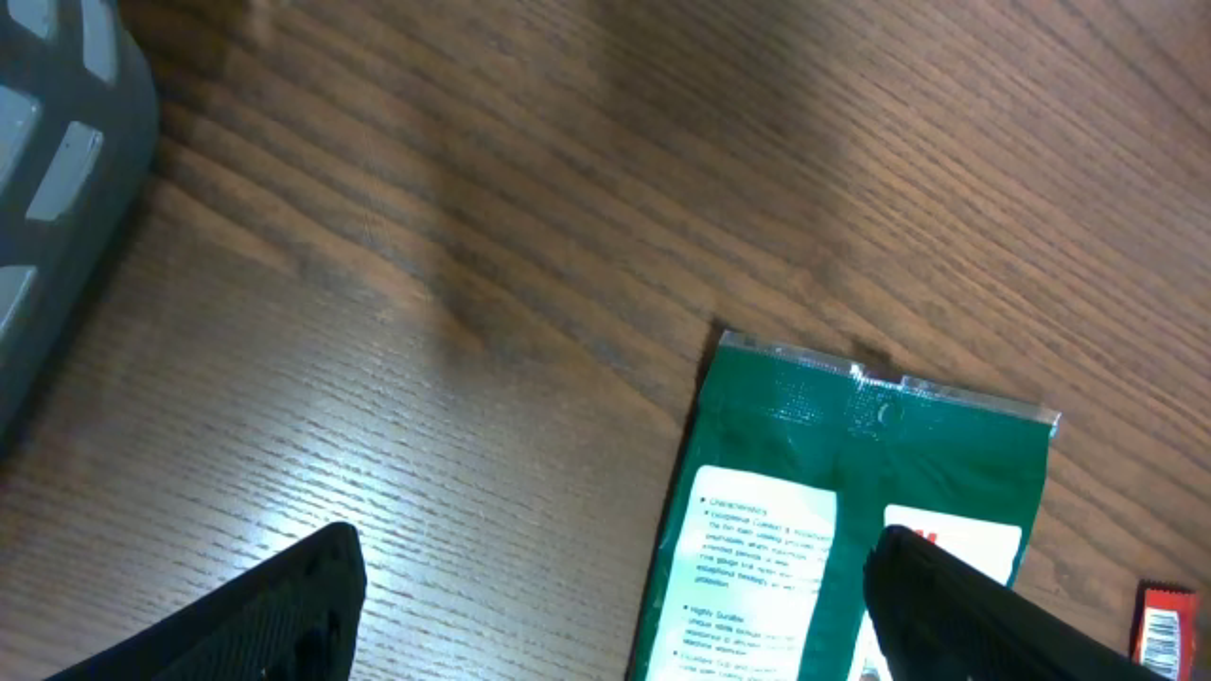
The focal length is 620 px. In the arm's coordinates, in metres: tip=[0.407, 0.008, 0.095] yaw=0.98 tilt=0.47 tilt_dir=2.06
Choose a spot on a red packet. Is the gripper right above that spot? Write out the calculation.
Red packet: pixel (1162, 642)
Spot straight below the gripper: (531, 431)
Gap right in the picture ≈ 0.265 m
Gap up in the picture ≈ -0.098 m
Picture right, in the arm's axes = (cos(yaw), sin(yaw)) = (cos(0.98), sin(0.98)) = (0.557, 0.830)
Picture up, in the arm's axes = (-sin(yaw), cos(yaw)) = (-0.830, 0.557)
Move = gap right · picture right + gap up · picture up = 0.265 · (0.557, 0.830) + (-0.098) · (-0.830, 0.557) = (0.229, 0.165) m
Goal = tip + move = (0.407, 0.008) + (0.229, 0.165) = (0.636, 0.173) m
Length of the move = √(0.229² + 0.165²) = 0.282 m
Lined up (within 0.02 m)? 0.282 ≥ 0.02, so no
